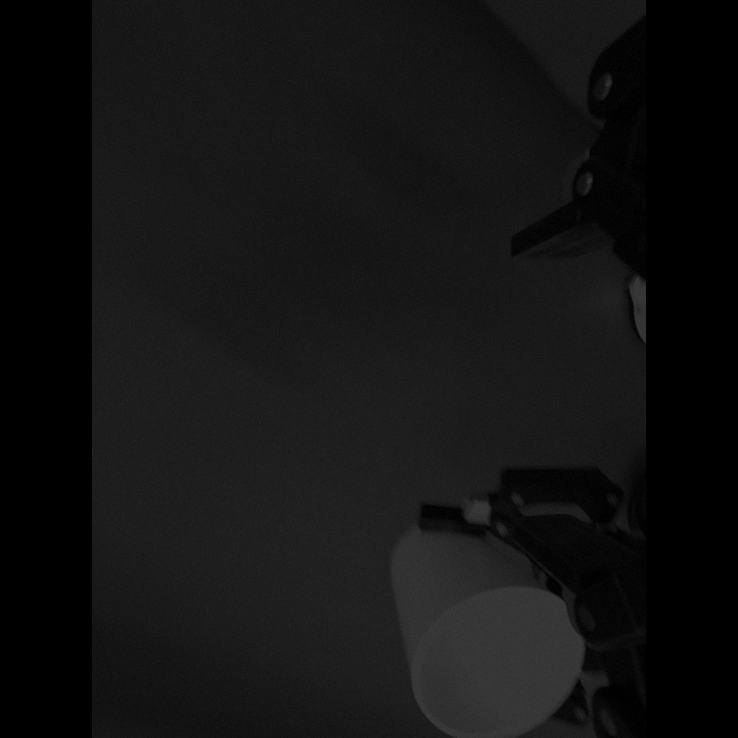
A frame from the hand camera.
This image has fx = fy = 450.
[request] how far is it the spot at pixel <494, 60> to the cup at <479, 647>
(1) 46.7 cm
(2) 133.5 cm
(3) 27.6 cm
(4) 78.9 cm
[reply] 4
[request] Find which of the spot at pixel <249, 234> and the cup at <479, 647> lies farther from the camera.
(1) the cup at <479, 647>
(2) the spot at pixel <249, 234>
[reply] 2
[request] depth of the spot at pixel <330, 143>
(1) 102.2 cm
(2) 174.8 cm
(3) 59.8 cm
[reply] 3
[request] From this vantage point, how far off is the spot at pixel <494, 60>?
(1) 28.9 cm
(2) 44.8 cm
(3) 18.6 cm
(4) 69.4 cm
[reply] 4
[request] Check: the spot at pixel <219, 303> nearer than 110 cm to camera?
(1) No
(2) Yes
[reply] 2
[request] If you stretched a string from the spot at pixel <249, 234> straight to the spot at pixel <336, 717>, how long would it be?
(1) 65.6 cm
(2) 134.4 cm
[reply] 1
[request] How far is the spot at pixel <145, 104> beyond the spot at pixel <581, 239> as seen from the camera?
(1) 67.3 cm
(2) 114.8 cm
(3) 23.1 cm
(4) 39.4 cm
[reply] 4
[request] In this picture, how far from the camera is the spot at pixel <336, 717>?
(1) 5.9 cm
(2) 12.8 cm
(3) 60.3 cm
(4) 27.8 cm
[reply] 3
